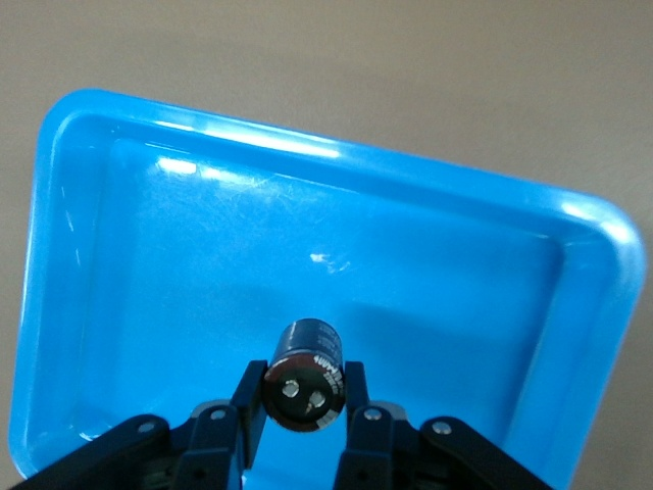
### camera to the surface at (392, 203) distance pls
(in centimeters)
22.8 centimeters

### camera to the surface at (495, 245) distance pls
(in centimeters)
22.2 centimeters

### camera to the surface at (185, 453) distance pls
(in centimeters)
9.4 centimeters

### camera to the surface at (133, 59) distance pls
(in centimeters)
24.2 centimeters

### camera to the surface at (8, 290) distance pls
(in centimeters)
27.5 centimeters

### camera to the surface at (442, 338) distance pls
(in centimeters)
23.4 centimeters

